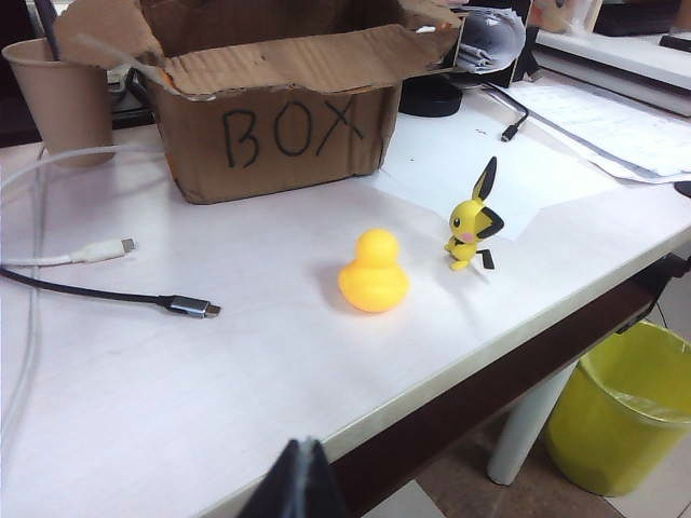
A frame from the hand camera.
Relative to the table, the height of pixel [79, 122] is 4.0cm.
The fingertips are 12.2cm off the table.
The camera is 21.0cm above the table.
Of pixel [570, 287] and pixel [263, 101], pixel [570, 287] is lower.
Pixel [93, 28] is 12.9cm above the table.
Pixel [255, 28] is 11.4cm above the table.
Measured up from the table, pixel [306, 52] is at 12.4cm.
